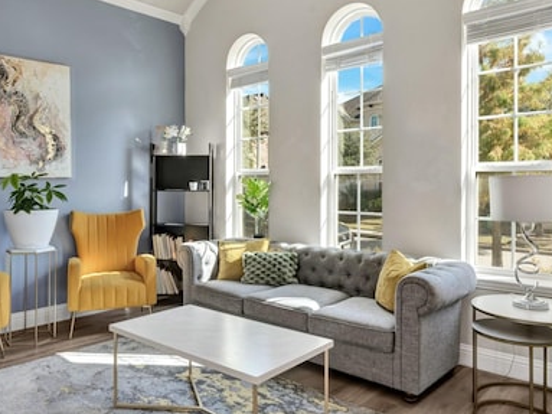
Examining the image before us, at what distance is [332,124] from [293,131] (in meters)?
0.38

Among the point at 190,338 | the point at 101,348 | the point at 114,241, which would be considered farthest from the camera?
the point at 114,241

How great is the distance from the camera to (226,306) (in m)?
3.96

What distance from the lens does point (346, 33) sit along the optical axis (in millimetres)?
4302

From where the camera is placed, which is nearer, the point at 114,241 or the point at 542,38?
the point at 542,38

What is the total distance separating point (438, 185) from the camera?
3688 millimetres

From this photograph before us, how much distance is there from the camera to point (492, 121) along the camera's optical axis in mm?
3562

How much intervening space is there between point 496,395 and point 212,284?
219 centimetres

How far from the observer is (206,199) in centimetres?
536

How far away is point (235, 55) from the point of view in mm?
5145

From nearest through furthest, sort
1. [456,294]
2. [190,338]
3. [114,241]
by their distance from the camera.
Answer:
[190,338] < [456,294] < [114,241]

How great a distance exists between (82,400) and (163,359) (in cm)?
76

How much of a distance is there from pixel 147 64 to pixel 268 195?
199 centimetres

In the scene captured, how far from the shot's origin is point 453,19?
3568mm

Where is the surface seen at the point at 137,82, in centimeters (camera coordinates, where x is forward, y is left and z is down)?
(506, 149, -133)

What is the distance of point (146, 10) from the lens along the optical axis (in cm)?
507

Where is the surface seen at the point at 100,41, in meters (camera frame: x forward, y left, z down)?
(4.71, 1.77, -1.67)

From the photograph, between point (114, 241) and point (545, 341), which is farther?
point (114, 241)

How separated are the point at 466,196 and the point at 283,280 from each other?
157cm

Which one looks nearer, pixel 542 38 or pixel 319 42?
pixel 542 38

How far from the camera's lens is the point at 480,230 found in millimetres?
3640

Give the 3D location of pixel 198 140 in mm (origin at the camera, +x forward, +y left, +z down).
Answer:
(5442, 891, -759)

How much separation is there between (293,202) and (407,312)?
1.86m
